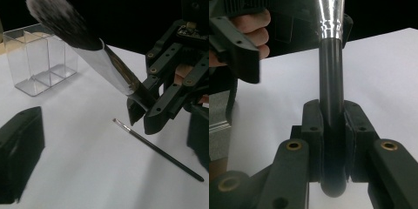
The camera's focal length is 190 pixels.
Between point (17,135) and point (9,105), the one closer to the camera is point (17,135).
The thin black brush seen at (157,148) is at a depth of 10.6 inches.
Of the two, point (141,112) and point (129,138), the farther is point (129,138).
